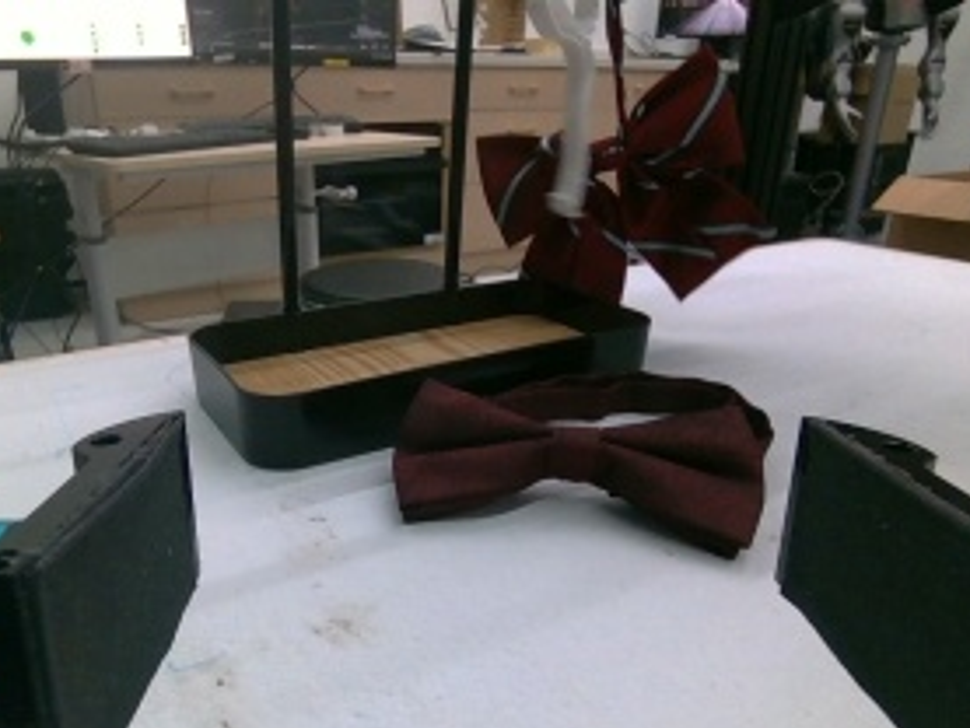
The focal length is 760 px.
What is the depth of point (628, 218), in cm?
37.8
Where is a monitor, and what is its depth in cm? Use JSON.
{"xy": [358, 47], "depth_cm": 184.3}
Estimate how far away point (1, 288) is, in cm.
253.0
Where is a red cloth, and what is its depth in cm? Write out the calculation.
Location: (677, 463)
Opposite edges: (400, 432), (762, 472)
Size in the image = √((762 − 400)² + (472 − 432)²) = 364 px
True size ≈ 12.2 cm
Depth = focal length × true size ÷ size in the image = 760 × 12.2 ÷ 364 = 25.5 cm
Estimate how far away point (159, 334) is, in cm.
250.3
